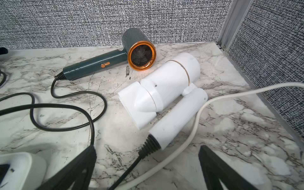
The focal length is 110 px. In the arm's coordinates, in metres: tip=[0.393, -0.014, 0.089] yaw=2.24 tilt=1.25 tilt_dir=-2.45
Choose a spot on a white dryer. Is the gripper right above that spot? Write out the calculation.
White dryer: pixel (164, 93)
Where the gripper would land: (151, 171)
Offset right in the image ~ 0.023 m
Offset up in the image ~ 0.085 m
Image right, in the arm's axes = (cos(yaw), sin(yaw)) = (cos(2.24), sin(2.24)) = (-0.620, 0.784)
Image up, in the arm's axes = (-sin(yaw), cos(yaw)) = (-0.784, -0.620)
Move = offset right * image right + offset up * image up = 0.023 * (-0.620, 0.784) + 0.085 * (-0.784, -0.620) = (-0.081, -0.035) m
Goal = tip + move = (0.393, -0.014) + (-0.081, -0.035) = (0.312, -0.049) m
Length of the move = sqrt((-0.081)**2 + (-0.035)**2) = 0.088 m
Lined up (within 0.02 m)? 0.088 >= 0.02, so no
